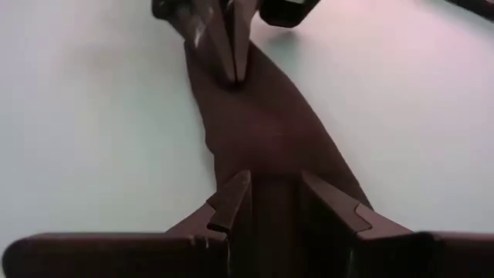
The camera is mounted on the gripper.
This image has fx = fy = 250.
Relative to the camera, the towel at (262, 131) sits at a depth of 14 cm.
